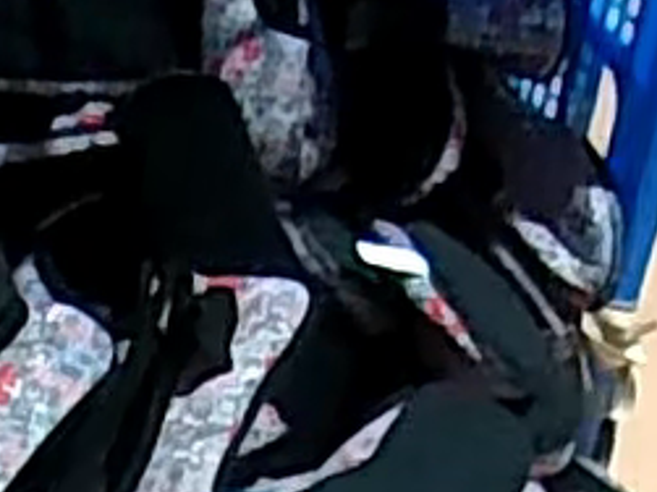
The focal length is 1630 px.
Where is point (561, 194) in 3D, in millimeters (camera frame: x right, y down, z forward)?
(135, -29, 952)

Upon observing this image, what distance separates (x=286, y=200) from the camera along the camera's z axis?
3.095 ft

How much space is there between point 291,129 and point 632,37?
7.84 inches

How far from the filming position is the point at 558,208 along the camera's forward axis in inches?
37.39

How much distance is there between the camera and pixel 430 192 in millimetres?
966

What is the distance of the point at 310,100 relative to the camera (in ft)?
3.127

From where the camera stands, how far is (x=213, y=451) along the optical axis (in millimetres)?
723

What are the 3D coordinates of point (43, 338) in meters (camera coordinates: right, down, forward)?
(-0.122, 0.040, 0.694)

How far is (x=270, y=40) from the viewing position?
3.150ft

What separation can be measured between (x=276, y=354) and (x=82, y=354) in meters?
0.100

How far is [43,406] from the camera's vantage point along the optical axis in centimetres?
68.0

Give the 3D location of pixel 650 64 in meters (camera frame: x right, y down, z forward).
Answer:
(0.177, -0.100, 0.906)

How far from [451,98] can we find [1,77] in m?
0.257

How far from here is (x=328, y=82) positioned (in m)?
1.009

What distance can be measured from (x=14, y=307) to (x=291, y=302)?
15.1cm

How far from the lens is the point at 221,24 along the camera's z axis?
0.963m

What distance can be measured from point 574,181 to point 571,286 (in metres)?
0.063

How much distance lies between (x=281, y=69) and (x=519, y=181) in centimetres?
15.4
